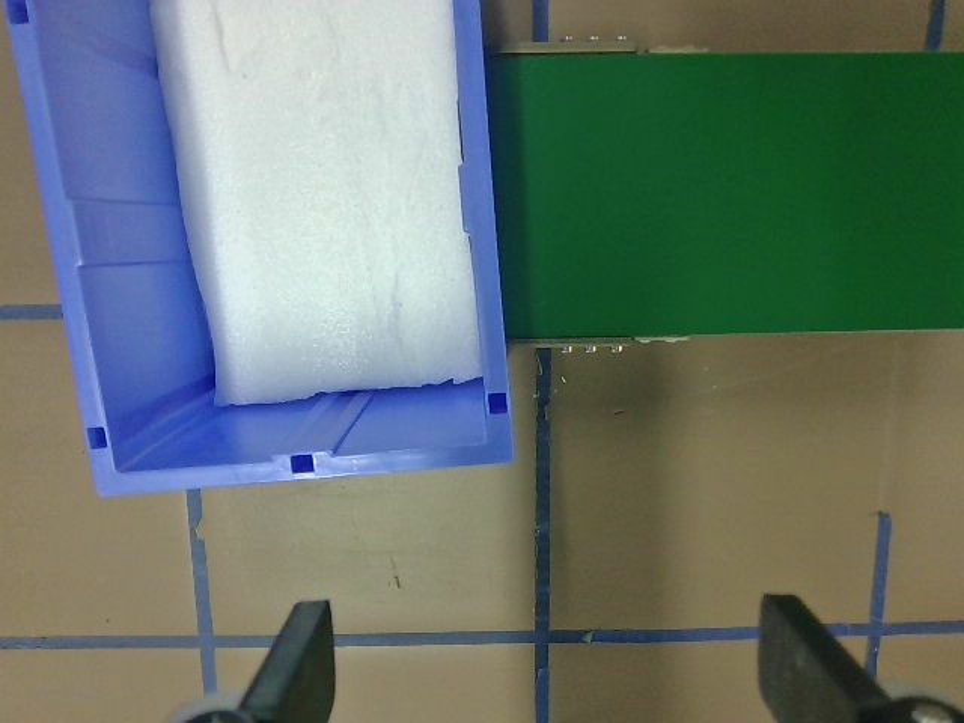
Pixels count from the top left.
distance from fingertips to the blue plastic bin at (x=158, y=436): 11 inches
